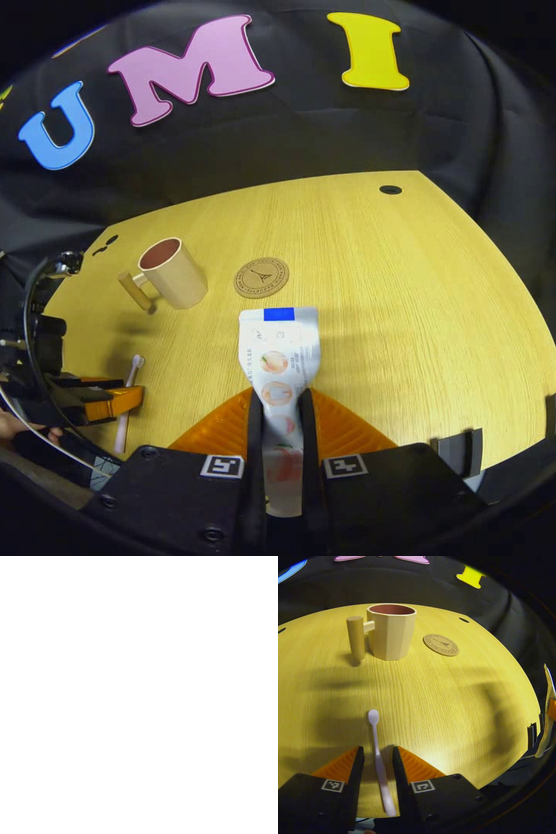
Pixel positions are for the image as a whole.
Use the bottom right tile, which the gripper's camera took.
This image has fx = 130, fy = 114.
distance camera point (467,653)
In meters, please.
0.291

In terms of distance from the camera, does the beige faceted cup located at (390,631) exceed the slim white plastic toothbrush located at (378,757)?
Yes.

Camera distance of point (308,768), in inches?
3.3

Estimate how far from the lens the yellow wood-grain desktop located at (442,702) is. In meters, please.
0.189

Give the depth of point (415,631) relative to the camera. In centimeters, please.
28.6

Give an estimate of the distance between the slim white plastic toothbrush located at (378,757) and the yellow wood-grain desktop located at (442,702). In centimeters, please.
12.5

